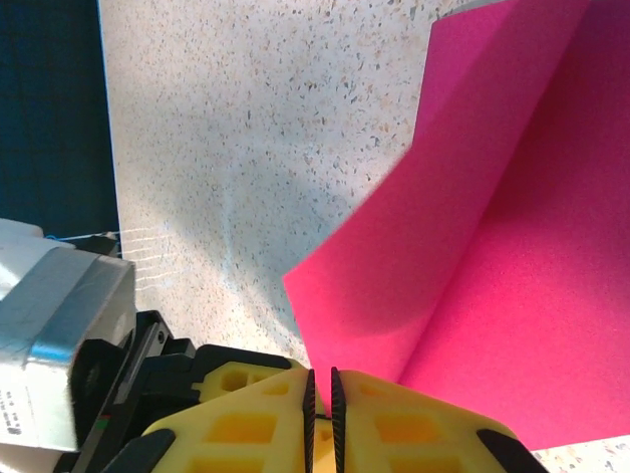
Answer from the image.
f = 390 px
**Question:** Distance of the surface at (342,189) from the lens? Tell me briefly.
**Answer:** About 182 mm from the camera.

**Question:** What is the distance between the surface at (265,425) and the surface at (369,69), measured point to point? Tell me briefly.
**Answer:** 139 mm or so.

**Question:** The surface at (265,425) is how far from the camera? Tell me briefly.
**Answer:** Around 68 mm.

